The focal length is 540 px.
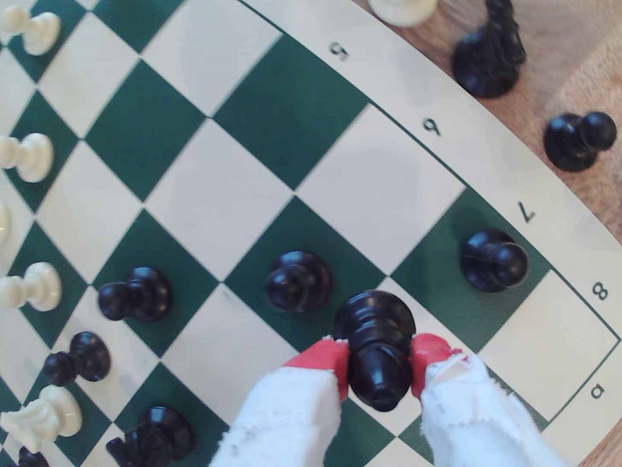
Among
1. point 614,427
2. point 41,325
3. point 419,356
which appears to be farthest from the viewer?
point 41,325

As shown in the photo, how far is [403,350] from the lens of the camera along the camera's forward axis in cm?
11.2

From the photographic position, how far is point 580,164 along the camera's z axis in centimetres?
14.4

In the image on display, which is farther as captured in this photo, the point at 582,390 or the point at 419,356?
the point at 582,390

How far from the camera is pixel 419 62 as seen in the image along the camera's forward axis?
0.504 feet

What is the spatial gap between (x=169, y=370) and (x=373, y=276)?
75 mm

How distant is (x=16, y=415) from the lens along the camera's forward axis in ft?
0.477

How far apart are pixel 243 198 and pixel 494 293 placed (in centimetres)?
8.2

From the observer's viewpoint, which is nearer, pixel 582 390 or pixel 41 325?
pixel 582 390

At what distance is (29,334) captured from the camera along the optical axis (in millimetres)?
177

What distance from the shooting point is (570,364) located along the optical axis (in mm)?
149

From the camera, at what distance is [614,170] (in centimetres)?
14.7

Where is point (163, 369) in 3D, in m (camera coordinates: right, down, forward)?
(-0.051, 0.046, 0.168)

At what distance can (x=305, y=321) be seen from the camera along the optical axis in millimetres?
161

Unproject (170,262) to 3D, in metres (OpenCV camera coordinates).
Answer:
(-0.046, 0.009, 0.167)

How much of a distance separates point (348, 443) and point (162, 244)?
8.8cm

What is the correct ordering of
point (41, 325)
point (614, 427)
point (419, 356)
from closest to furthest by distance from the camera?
point (419, 356) < point (614, 427) < point (41, 325)

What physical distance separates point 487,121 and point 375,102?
3.4 cm

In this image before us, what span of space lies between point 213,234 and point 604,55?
0.142m

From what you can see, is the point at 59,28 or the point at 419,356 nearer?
the point at 419,356

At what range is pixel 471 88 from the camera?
15.2cm

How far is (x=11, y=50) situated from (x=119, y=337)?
13.2cm

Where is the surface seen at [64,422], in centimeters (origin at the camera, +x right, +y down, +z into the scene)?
(-9.6, 7.0, 16.6)
